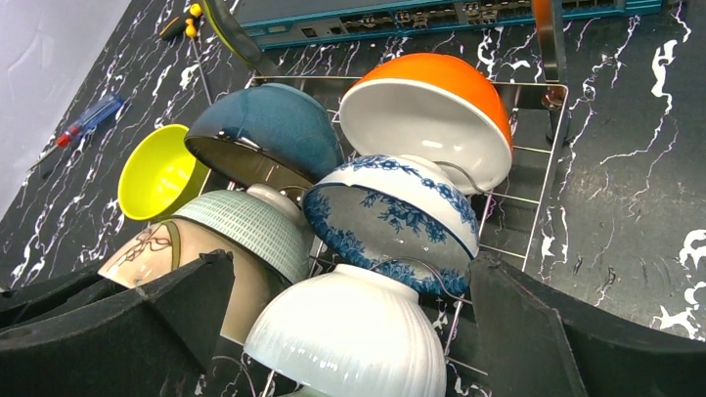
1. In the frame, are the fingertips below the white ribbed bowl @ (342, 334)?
Nope.
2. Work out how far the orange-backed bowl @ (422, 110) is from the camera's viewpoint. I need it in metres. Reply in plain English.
The orange-backed bowl @ (422, 110) sits 0.277 m from the camera.
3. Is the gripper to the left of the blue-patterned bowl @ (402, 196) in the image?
yep
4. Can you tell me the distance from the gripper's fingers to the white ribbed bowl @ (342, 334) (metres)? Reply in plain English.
The distance separating the white ribbed bowl @ (342, 334) from the fingertips is 0.074 m.
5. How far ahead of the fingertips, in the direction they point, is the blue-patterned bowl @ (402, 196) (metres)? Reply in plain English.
The approach depth from the fingertips to the blue-patterned bowl @ (402, 196) is about 0.067 m.
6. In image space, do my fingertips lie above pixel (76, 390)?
Yep.
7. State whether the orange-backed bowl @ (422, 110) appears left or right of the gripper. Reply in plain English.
Aligning the TCP with the orange-backed bowl @ (422, 110) requires a shift to the right.
